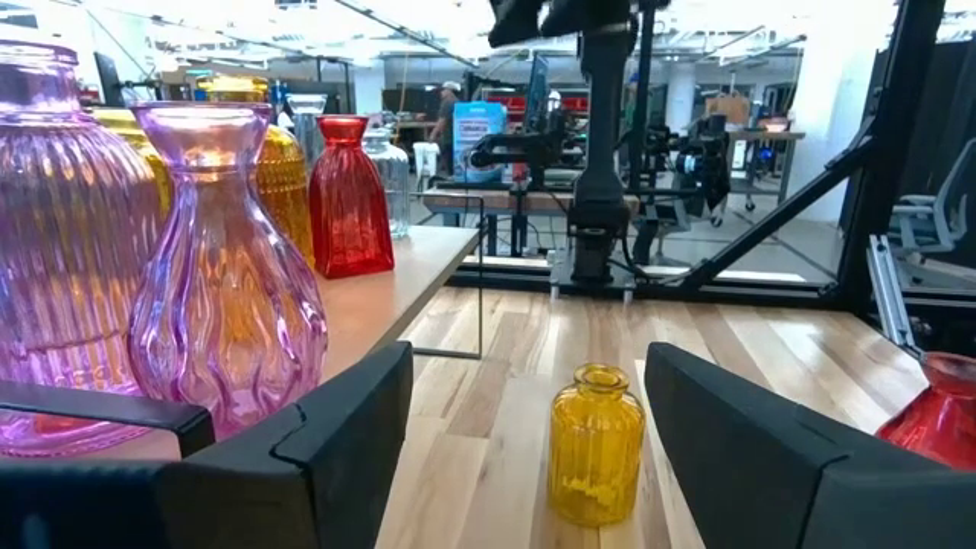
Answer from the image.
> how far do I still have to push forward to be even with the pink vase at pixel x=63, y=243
5.3 cm.
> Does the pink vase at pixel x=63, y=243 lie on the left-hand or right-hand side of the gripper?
Left.
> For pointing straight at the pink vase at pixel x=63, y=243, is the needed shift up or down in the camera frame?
Up.
